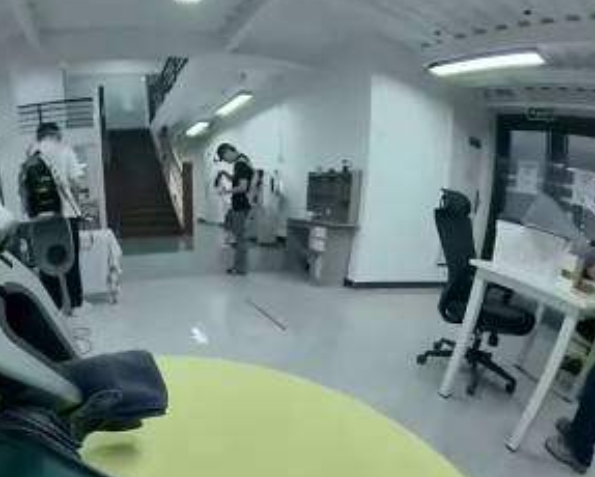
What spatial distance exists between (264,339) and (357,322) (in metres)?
0.961

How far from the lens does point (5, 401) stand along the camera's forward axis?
11.6cm

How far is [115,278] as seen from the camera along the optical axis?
254.0 cm

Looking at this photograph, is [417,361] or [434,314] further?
[434,314]

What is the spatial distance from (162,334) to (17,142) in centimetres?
279.9

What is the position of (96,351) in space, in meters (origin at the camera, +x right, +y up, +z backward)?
(-1.267, -0.673, -1.651)

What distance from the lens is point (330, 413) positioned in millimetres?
329

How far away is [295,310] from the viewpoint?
115.51 inches

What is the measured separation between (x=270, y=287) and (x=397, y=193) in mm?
1902

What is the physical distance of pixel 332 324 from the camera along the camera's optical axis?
8.809ft

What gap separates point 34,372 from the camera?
0.124 metres

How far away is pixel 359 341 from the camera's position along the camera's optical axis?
2419mm

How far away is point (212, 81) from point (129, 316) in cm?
430.5

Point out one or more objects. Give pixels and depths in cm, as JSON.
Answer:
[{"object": "cloth", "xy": [115, 388], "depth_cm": 17.3}]

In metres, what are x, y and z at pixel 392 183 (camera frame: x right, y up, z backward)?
(1.117, 0.659, -4.104)

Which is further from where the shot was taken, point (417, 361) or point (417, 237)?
point (417, 237)

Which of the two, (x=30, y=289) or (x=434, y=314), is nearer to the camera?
(x=30, y=289)

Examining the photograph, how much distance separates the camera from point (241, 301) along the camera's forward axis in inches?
117.40
